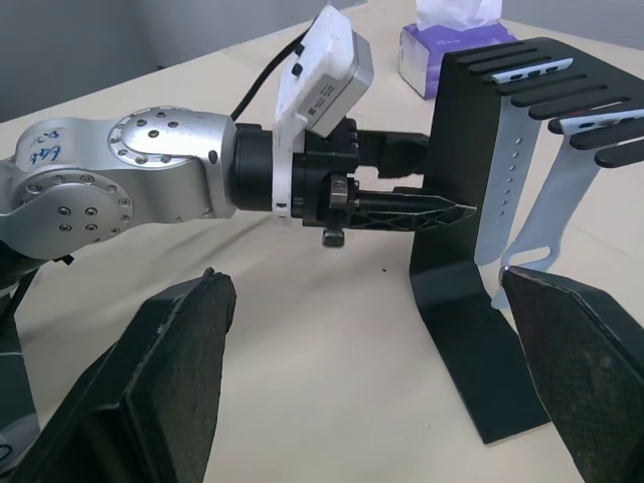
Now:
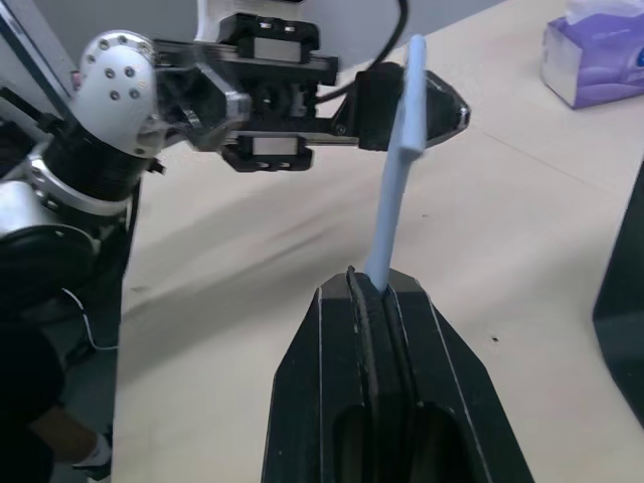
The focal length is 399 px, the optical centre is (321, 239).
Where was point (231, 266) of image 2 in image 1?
[135, 233]
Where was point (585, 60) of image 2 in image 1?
[431, 61]
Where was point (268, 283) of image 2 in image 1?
[178, 246]
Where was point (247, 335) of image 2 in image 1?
hidden
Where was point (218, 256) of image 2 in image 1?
hidden
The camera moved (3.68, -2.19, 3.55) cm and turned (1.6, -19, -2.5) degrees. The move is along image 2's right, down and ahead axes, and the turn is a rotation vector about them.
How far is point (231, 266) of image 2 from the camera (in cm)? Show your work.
Match in image 1: (135, 233)
Lens distortion: small
Without the rotation = (135, 233) rotated by (-1.6, 19, 2.5) degrees = (279, 240)
Parallax in x = 279 - 231 = 48 px
Pixels from centre = 279 - 321 = -42 px
Depth = (focal length * move right - pixels from centre * move ahead) / parallax = (399 * 3.68 - (-42) * 3.55) / 48 = (1468.32 - (-149.1)) / 48 = 1617.42 / 48 = 33.7 cm
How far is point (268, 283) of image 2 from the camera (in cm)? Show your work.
Match in image 1: (178, 246)
Lens distortion: small
Without the rotation = (178, 246) rotated by (-1.6, 19, 2.5) degrees = (316, 253)
Parallax in x = 316 - 268 = 48 px
Pixels from centre = 316 - 321 = -5 px
Depth = (focal length * move right - pixels from centre * move ahead) / parallax = (399 * 3.68 - (-5) * 3.55) / 48 = (1468.32 - (-17.75)) / 48 = 1486.07 / 48 = 31.0 cm
